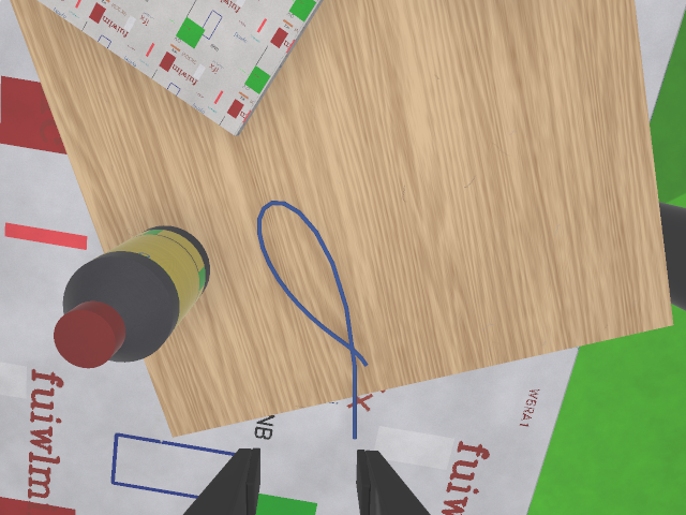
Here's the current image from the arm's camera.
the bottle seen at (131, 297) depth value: 26.2cm.
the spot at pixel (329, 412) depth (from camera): 40.1cm.
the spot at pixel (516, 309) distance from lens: 38.3cm.
